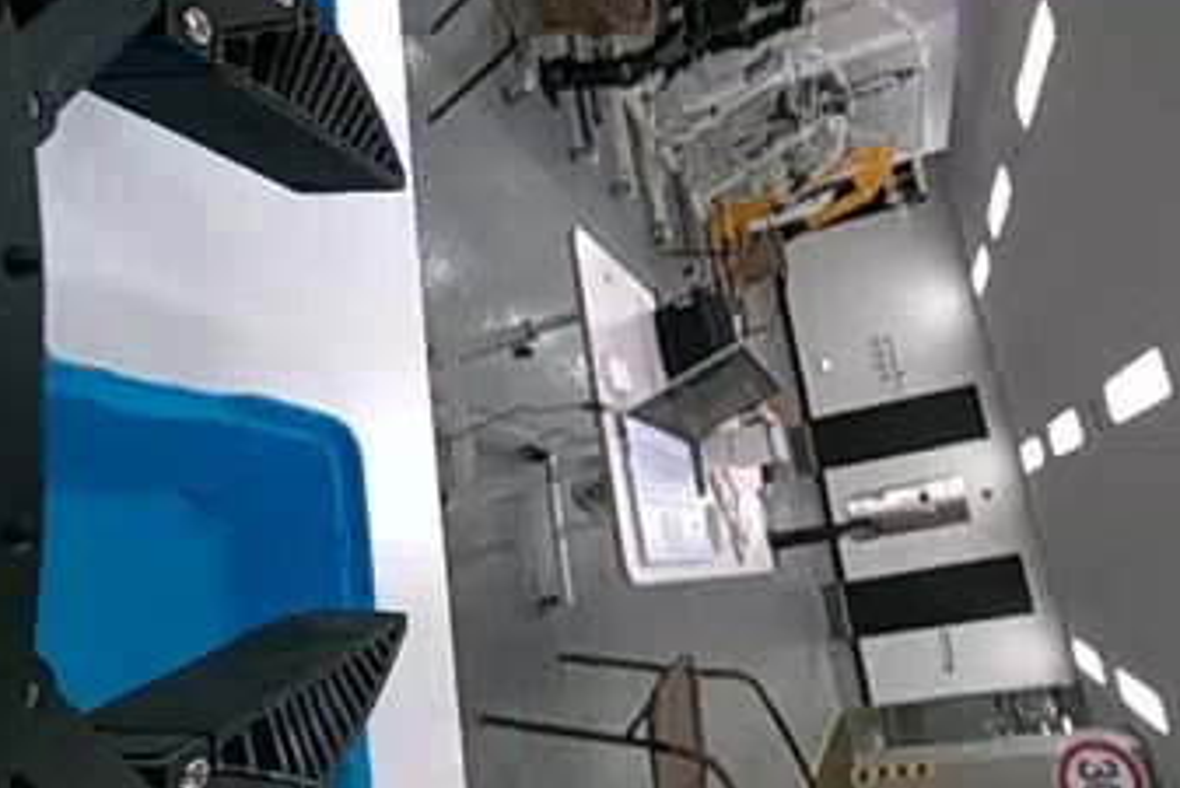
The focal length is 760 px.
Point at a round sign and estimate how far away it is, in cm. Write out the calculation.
Location: (1104, 782)
Opposite edges: (1059, 779), (1146, 779)
Size in pixels = 1146 - 1059 = 87 px
Physical size: about 45.1 cm
Depth = focal length * physical size / size in pixels = 760 * 45.1 / 87 = 394.0 cm
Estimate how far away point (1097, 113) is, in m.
4.577
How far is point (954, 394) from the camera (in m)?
8.688
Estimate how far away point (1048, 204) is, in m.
5.939
